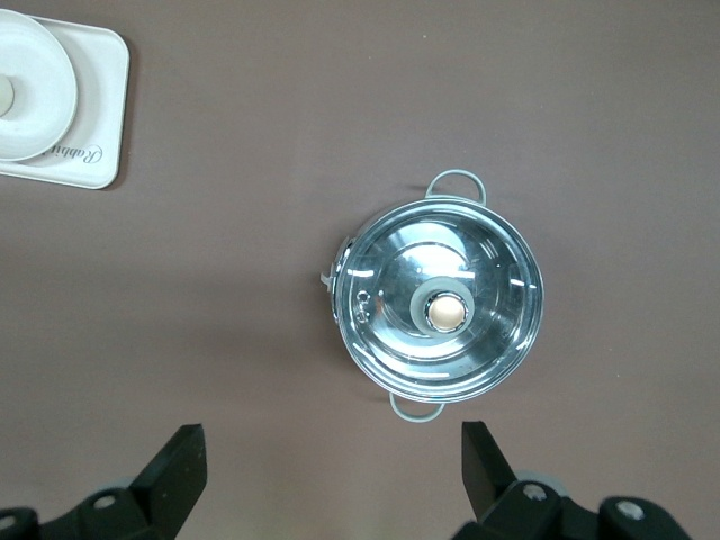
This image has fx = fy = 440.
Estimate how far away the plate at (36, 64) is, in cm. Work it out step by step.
True size ≈ 17.5 cm
Edges: (38, 24), (38, 154)
Size in pixels = 154 − 24 = 130 px
Depth = focal length × true size / size in pixels = 440 × 17.5 / 130 = 59.2 cm
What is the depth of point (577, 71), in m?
0.601
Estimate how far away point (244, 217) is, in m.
0.627
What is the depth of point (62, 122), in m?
0.610
